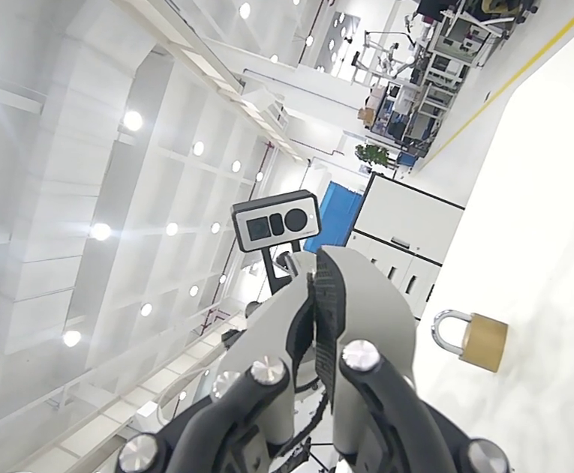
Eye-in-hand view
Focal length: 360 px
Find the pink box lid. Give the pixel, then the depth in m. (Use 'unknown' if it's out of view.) unknown
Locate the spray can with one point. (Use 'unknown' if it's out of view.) unknown
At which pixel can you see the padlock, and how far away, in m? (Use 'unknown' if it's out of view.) [483, 341], 0.29 metres
